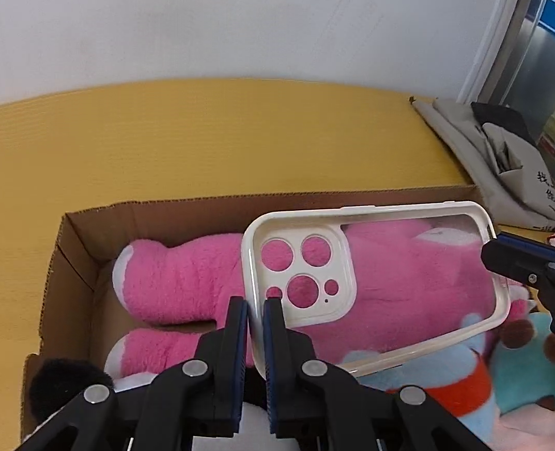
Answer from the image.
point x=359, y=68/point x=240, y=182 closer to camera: point x=240, y=182
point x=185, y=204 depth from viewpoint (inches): 10
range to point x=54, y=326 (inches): 7
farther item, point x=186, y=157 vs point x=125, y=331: point x=186, y=157
